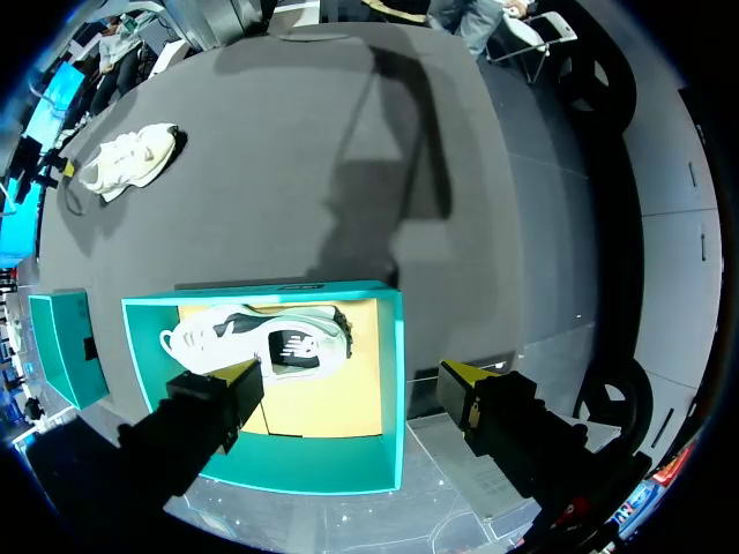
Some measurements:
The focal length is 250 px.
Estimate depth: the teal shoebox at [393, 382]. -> Around 10.6in.
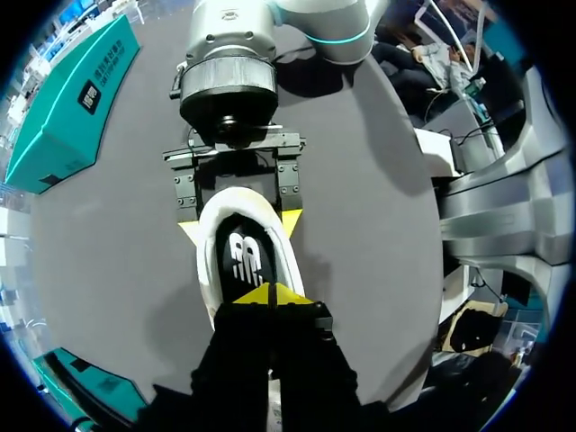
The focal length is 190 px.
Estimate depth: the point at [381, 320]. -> Around 9.1in.
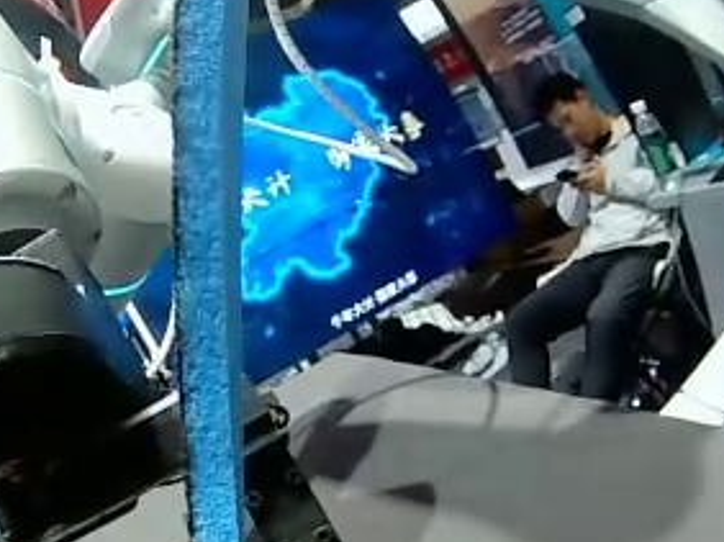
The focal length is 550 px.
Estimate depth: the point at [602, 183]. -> Around 66.6in.
